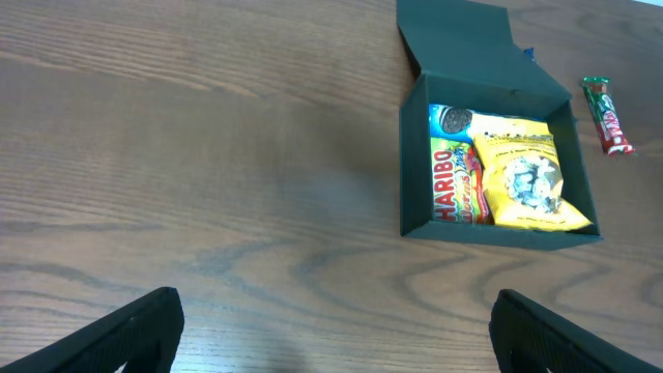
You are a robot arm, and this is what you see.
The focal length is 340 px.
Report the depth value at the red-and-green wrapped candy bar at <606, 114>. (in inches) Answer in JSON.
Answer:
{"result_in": 20.0}
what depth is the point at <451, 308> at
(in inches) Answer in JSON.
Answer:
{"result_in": 15.1}
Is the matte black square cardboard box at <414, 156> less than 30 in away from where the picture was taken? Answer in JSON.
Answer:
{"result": true}
